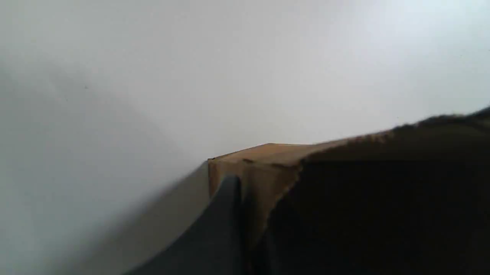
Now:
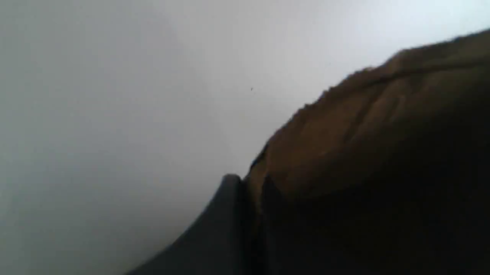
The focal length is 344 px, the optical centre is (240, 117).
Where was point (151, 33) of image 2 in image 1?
[167, 130]
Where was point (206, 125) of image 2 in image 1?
hidden
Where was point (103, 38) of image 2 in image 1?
[123, 146]
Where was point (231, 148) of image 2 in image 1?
hidden
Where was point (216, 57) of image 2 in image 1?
[231, 136]
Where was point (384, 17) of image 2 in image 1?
[387, 55]
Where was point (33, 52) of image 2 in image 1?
[63, 175]
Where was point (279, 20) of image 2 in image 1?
[284, 85]
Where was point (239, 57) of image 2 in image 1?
[254, 130]
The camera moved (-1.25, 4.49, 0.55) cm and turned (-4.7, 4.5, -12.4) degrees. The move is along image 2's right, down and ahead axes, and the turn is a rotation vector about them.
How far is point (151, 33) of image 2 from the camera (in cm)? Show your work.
Match in image 1: (167, 130)
Lens distortion: small
Without the rotation = (167, 130) rotated by (4.7, -4.5, 12.4) degrees = (140, 83)
Shift in y = 83 - 33 = 50 px
Pixels from centre = 83 - 117 = -34 px
Depth = (focal length * move down - pixels from centre * move ahead) / shift = (344 * 4.49 - (-34) * 0.55) / 50 = (1544.56 - (-18.7)) / 50 = 1563.26 / 50 = 31.3 cm
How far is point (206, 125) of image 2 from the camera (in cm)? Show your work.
Match in image 1: hidden, so can't triangulate
Depth ≈ 33.5 cm
